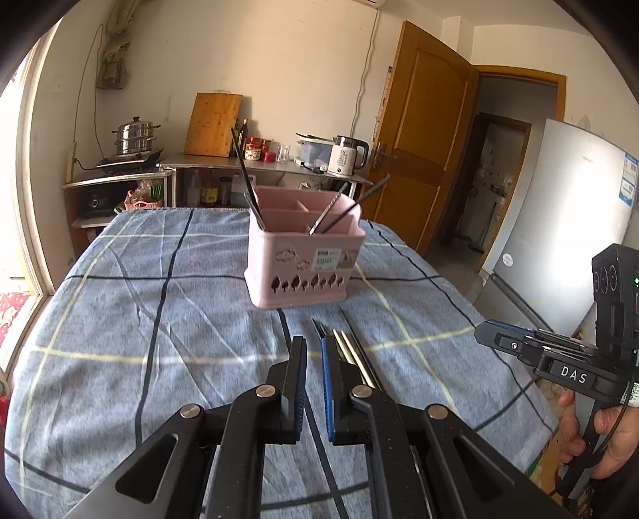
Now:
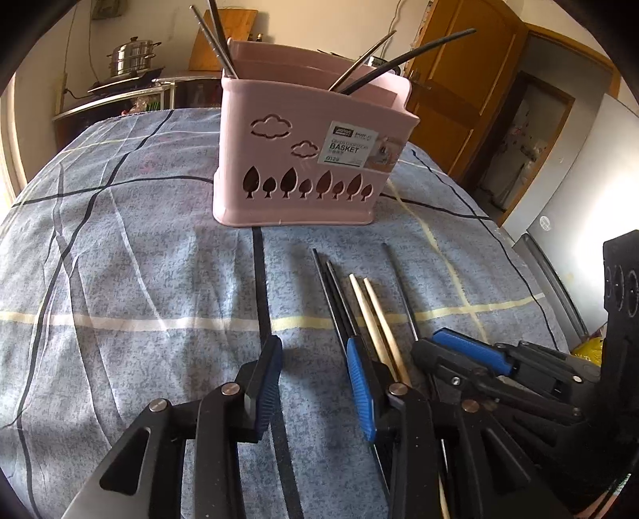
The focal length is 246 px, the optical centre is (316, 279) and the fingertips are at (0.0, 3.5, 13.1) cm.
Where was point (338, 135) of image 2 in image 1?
[320, 255]
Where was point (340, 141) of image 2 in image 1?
[321, 258]
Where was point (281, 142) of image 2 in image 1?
[291, 263]
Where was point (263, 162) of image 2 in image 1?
[282, 274]
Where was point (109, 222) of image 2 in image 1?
[185, 305]
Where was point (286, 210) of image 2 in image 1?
[294, 298]
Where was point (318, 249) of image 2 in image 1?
[315, 318]
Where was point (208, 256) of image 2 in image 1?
[257, 326]
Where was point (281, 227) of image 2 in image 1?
[292, 308]
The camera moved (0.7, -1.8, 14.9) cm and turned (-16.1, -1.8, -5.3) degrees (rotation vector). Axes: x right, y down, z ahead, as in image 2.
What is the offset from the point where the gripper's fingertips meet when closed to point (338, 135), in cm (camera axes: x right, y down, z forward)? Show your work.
Match in image 1: (320, 255)
Lens distortion: too large to triangulate
Depth by eye ~ 14.8 cm
Right of the camera ~ 1.5 cm
Down from the camera ~ -9.9 cm
From the fingertips = (right, down, depth) - fingertips = (1.5, -9.9, 14.8) - (0.0, 3.5, 13.1) = (1.5, -13.4, 1.7) cm
Would closing now pinch that exact spot? no
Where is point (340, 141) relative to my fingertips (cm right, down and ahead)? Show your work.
Match in image 1: (321, 258)
Lens distortion: too large to triangulate
Depth by eye ~ 15.2 cm
Right of the camera ~ 1.7 cm
Down from the camera ~ -9.6 cm
From the fingertips = (right, down, depth) - fingertips = (1.7, -9.6, 15.2) - (0.0, 3.5, 13.1) = (1.7, -13.1, 2.1) cm
Would closing now pinch that exact spot? no
